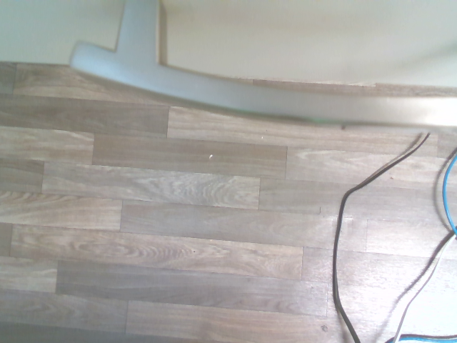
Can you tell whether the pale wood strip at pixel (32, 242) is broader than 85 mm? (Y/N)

N

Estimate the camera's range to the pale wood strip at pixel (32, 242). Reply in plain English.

The depth is 897 mm.

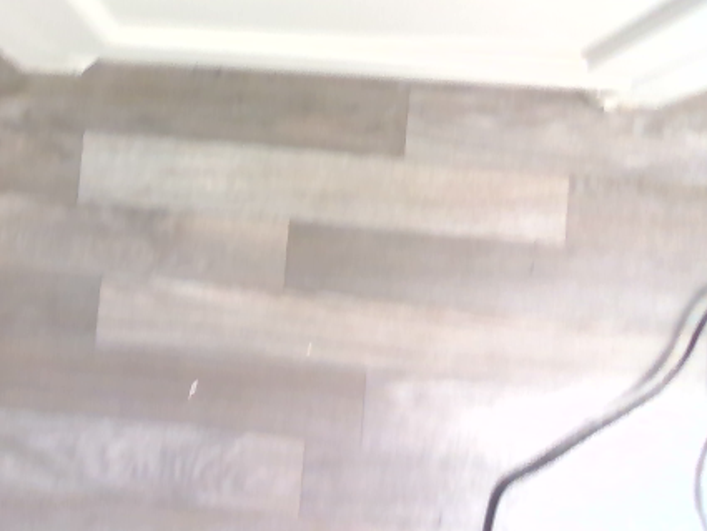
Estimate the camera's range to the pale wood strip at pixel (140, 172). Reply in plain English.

The depth is 935 mm.

